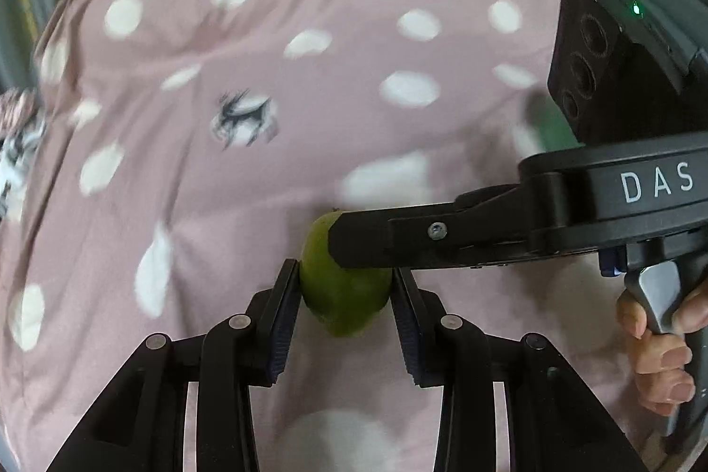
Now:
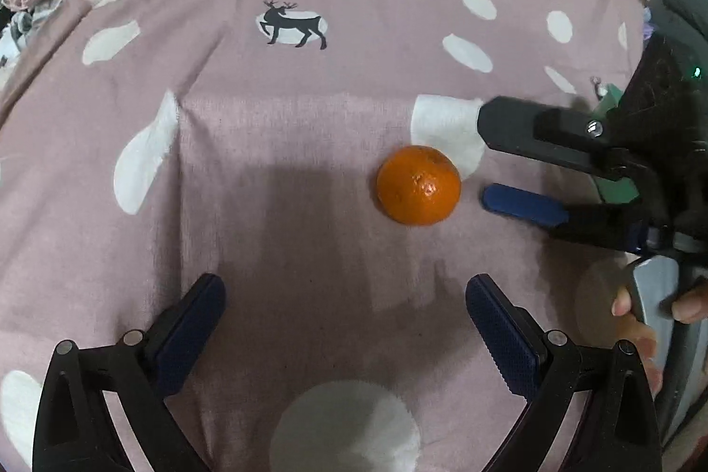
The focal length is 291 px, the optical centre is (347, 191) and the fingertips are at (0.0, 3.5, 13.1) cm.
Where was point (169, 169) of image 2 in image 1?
[174, 286]
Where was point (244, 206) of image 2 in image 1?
[234, 301]
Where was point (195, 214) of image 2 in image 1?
[200, 315]
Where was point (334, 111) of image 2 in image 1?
[288, 207]
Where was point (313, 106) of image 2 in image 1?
[269, 206]
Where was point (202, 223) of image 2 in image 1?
[207, 321]
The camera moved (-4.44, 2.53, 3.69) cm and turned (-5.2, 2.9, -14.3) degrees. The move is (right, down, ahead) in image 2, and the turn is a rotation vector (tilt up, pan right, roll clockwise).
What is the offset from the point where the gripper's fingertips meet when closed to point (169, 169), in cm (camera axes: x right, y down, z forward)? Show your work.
Match in image 1: (174, 286)
Lens distortion: too large to triangulate
Depth by eye ≈ 11.2 cm
Right of the camera ≈ -7.9 cm
Down from the camera ≈ -1.0 cm
From the fingertips = (right, down, depth) - fingertips = (-7.9, -1.0, 11.2) - (0.0, 3.5, 13.1) = (-7.9, -4.5, -1.9) cm
Would the fingertips close on that exact spot? no
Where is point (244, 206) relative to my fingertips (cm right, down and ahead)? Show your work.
Match in image 1: (234, 301)
Lens distortion: too large to triangulate
Depth by eye ≈ 12.9 cm
Right of the camera ≈ -4.8 cm
Down from the camera ≈ 0.7 cm
From the fingertips = (right, down, depth) - fingertips = (-4.8, 0.7, 12.9) - (0.0, 3.5, 13.1) = (-4.8, -2.8, -0.2) cm
Would the fingertips close on that exact spot? no
